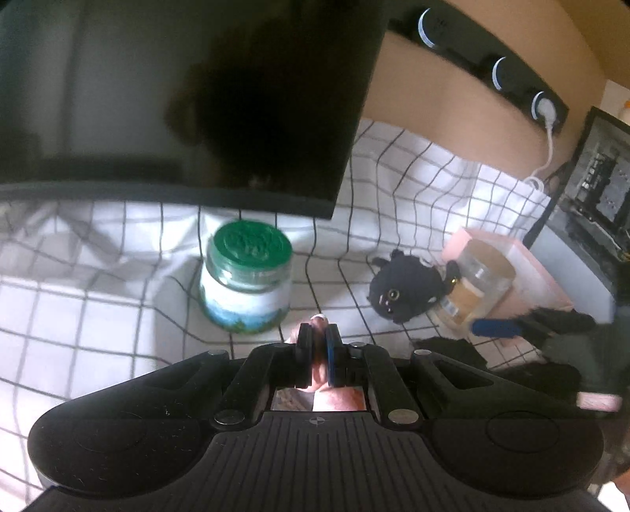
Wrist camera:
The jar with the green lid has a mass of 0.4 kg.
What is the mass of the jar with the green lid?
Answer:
The jar with the green lid has a mass of 0.4 kg.
The black plush toy seen at (406, 290) is how far from the pink box seen at (532, 272) in millimeters?
Answer:
roughly 362 mm
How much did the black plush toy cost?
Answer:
Can't tell from the photo.
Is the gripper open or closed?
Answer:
It is nearly closed, with just a narrow gap between its fingers.
Which is nearest the camera out of the pink box seen at (532, 272) and the socket strip seen at (492, 63)?
Answer:
I'd say the socket strip.
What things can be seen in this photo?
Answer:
There is a monitor, a checked cloth, a jar with a green lid, a black plush toy, a clear jar, a pink container, a socket strip with a white plug, a computer case and a black gripper.
